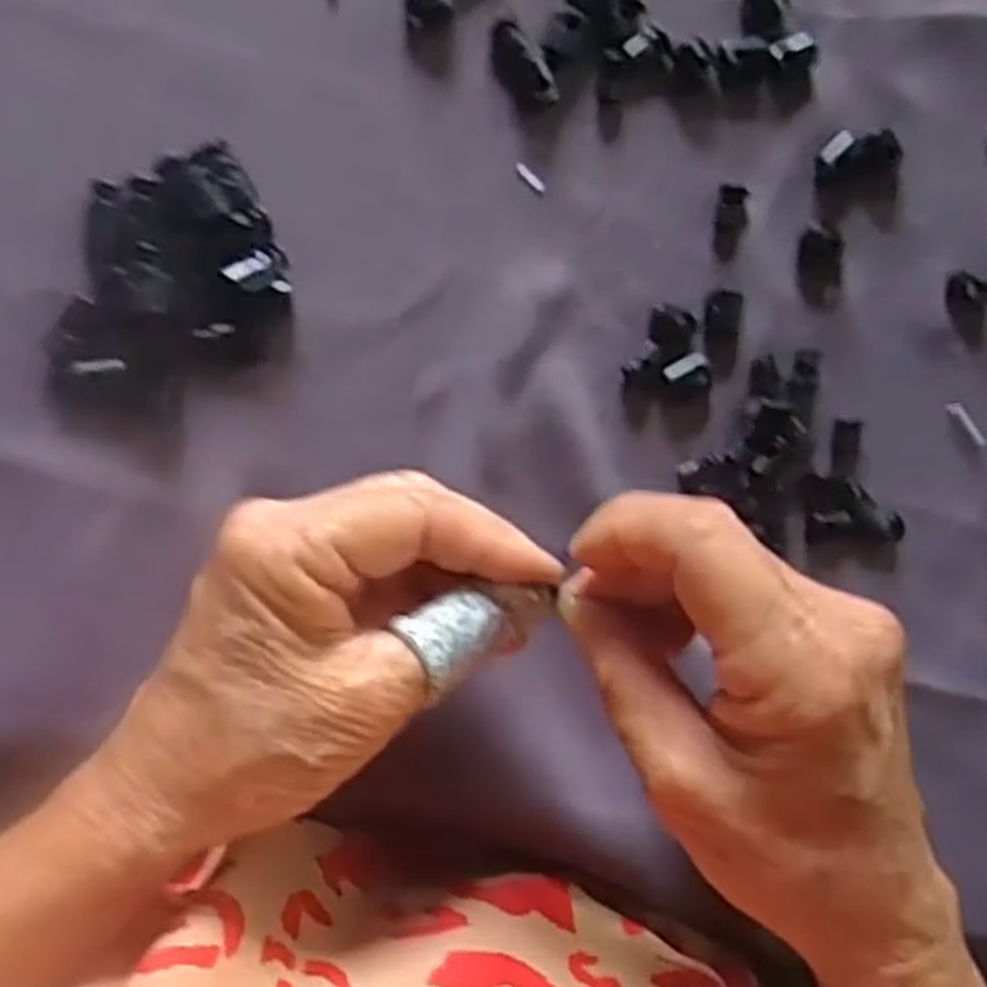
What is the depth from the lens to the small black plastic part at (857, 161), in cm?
33.2
